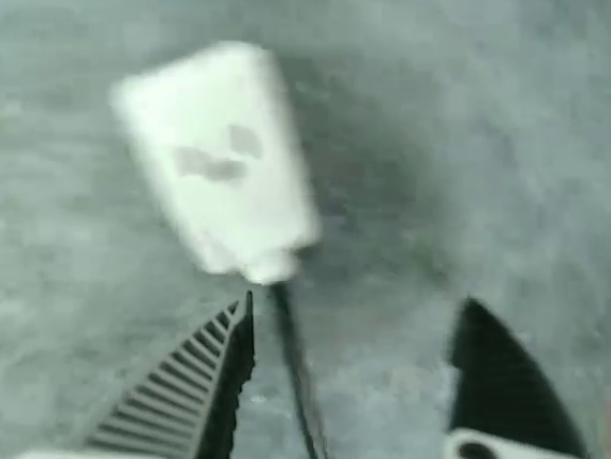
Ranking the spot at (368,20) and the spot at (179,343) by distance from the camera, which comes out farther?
The spot at (368,20)
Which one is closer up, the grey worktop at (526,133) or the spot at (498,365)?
The spot at (498,365)
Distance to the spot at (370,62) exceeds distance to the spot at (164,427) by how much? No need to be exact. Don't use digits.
Five centimetres
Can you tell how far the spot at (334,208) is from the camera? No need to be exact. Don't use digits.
Fourteen centimetres
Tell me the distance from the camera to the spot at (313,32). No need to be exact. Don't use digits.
Thirteen centimetres
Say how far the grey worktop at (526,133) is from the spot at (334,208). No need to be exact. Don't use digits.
Six centimetres
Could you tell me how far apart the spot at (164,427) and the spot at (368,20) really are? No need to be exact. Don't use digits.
Eleven centimetres
